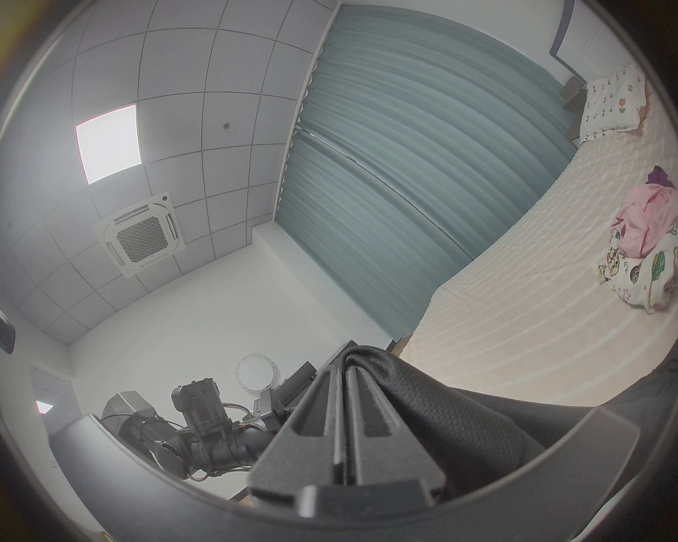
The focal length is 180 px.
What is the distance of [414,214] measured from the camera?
64.34 inches

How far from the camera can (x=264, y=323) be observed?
241.0 cm

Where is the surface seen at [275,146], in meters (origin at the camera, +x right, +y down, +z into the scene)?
(-0.832, -1.637, 2.036)

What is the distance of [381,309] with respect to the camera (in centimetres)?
247.8

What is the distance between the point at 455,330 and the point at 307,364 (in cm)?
175.7

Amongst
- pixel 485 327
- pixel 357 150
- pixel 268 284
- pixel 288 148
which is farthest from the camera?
pixel 268 284

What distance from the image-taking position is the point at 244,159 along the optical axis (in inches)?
73.50

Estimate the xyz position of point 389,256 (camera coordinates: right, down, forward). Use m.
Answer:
(0.569, -0.160, 2.031)

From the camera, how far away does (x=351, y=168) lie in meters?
1.810

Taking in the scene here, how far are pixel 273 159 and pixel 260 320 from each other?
2.240 m

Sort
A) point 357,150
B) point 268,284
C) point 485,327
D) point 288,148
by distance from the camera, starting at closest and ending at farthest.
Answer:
point 485,327
point 357,150
point 288,148
point 268,284

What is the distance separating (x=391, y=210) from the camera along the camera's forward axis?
1.761 meters

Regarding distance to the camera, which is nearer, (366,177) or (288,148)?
(366,177)

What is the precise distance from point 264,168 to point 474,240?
2.614m

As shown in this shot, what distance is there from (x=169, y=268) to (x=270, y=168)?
2.033m

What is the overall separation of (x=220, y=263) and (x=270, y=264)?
854 mm

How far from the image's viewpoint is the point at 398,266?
2007 millimetres

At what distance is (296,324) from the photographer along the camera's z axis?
8.376 ft

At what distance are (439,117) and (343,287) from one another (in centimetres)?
238.3

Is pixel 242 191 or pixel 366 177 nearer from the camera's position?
pixel 366 177

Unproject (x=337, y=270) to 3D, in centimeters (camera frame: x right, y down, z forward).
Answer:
(-1.6, -1.0, 267.7)

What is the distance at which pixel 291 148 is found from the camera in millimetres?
2186

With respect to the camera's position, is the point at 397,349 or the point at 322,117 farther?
the point at 397,349
